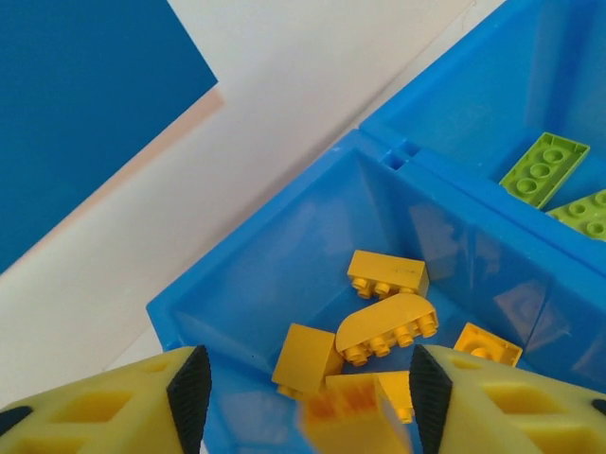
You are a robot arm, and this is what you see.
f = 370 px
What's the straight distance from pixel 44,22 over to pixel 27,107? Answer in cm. 4.5 cm
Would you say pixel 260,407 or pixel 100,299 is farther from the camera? pixel 100,299
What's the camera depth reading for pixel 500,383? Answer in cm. 7.0 cm
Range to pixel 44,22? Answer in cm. 19.0 cm
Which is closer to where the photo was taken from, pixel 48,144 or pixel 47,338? pixel 48,144
